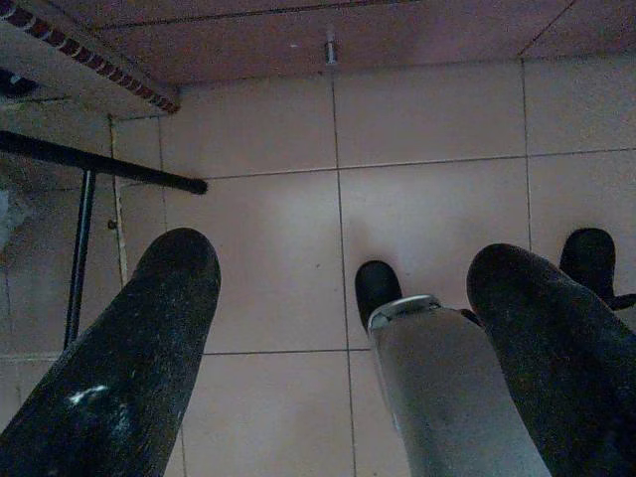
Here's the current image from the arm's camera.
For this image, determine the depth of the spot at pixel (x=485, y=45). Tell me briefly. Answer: The camera sees the spot at pixel (x=485, y=45) at a depth of 21.8 inches.
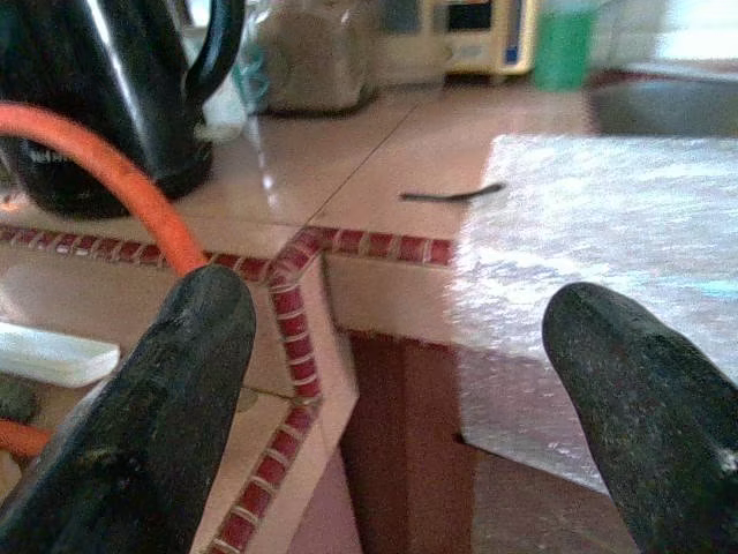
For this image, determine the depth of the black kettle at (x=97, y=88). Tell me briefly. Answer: The camera sees the black kettle at (x=97, y=88) at a depth of 12.6 inches.
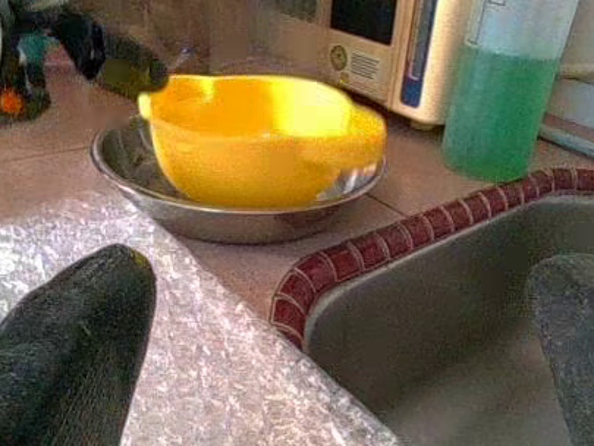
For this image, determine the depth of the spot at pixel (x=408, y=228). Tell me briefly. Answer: The camera sees the spot at pixel (x=408, y=228) at a depth of 13.2 inches.
